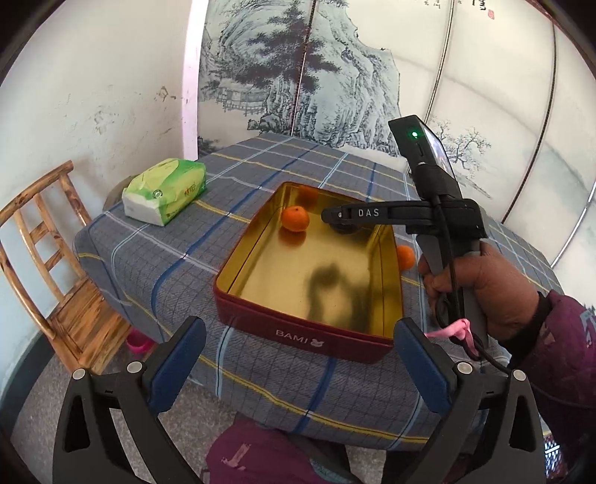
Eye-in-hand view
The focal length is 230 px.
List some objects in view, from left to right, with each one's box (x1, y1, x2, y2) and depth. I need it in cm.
- green tissue pack: [122, 158, 206, 226], 28.7 cm
- pink plastic bucket: [126, 328, 155, 355], 67.3 cm
- red gold box: [214, 182, 403, 363], 27.0 cm
- orange tangerine: [280, 206, 310, 232], 31.8 cm

